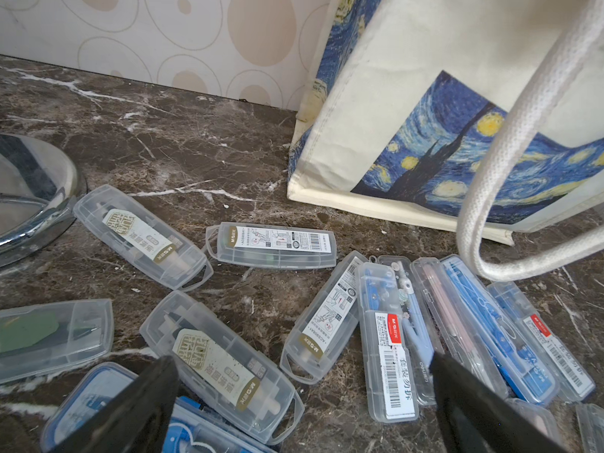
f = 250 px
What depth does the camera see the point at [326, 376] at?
8.8 in
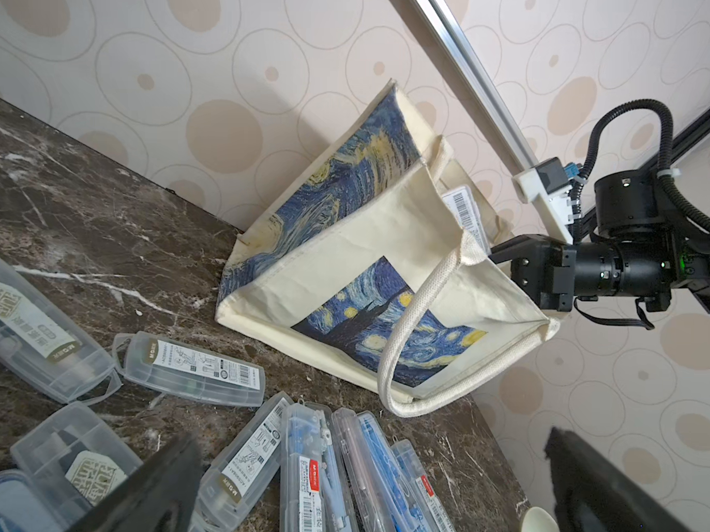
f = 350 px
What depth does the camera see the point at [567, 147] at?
27.6 in
